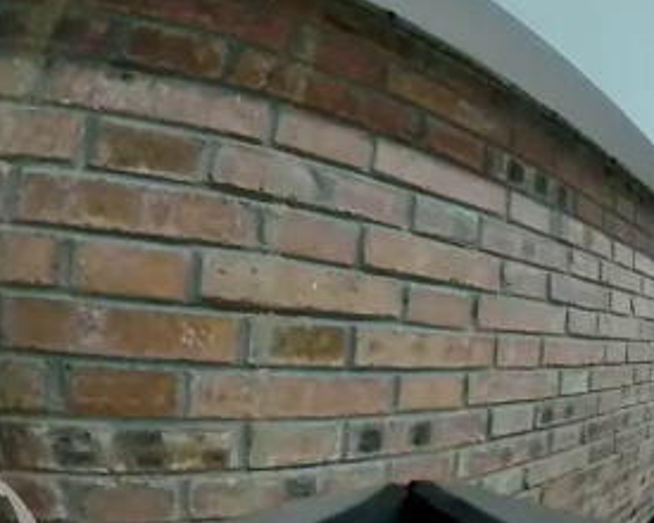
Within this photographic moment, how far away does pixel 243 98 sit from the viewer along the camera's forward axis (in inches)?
15.11

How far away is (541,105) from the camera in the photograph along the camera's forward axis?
0.557 meters

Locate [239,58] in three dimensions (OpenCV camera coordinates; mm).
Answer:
(-102, -223, 383)

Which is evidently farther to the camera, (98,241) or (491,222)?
(491,222)

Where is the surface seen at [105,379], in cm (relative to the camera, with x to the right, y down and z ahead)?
(-21.5, 10.4, 31.8)

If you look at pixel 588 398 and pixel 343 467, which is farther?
pixel 588 398

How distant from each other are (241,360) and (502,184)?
0.447m

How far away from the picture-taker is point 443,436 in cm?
44.3

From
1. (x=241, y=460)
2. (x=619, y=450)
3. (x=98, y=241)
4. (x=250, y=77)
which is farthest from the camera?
(x=619, y=450)

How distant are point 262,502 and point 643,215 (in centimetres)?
102.7

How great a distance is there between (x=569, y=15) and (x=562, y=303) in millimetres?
471

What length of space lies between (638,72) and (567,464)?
0.779 meters

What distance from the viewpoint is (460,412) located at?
456 millimetres

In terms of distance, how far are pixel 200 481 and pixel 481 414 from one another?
1.286ft

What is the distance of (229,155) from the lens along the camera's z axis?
37.6cm

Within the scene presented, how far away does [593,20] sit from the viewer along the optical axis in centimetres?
40.4

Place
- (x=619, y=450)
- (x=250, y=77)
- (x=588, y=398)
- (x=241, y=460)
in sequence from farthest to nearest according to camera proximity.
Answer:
1. (x=619, y=450)
2. (x=588, y=398)
3. (x=250, y=77)
4. (x=241, y=460)

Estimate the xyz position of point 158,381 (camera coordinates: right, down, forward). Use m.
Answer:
(-0.168, 0.112, 0.335)

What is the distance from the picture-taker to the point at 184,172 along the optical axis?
360 mm

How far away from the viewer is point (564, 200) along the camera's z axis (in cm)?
56.9

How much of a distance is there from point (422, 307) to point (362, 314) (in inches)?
3.36

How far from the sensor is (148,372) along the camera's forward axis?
33.2 cm
